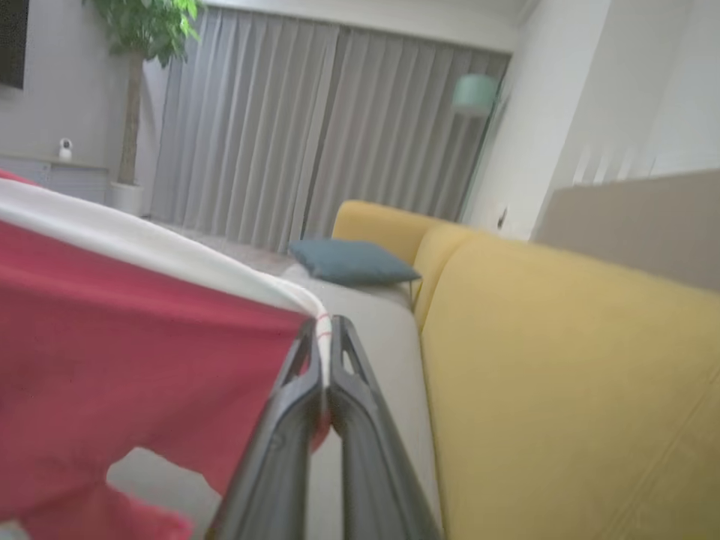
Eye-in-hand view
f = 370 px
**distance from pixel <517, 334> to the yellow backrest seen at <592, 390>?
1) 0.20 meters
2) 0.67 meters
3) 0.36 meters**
1

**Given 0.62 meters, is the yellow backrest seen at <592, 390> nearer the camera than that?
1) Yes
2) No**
1

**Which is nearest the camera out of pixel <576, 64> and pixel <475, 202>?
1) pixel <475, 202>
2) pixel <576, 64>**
2

